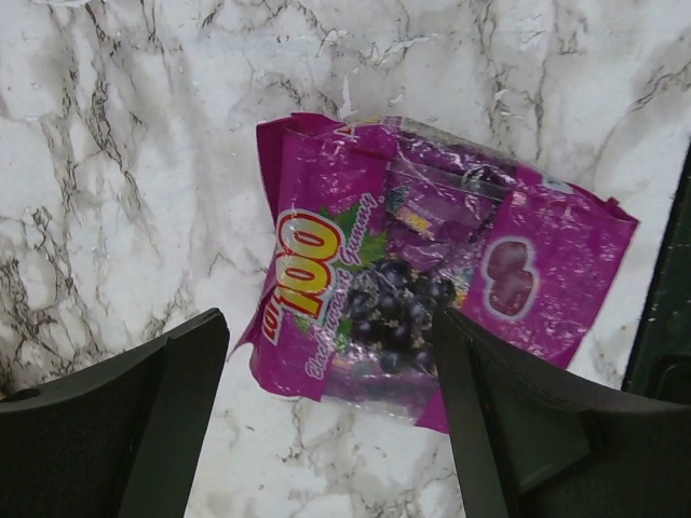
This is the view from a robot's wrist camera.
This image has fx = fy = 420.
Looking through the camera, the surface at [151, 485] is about 9.2 centimetres away.
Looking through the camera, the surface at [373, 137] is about 17.1 centimetres away.
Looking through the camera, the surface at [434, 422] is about 20.9 centimetres away.
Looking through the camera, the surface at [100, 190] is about 23.6 centimetres away.
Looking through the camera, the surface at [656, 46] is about 19.9 centimetres away.
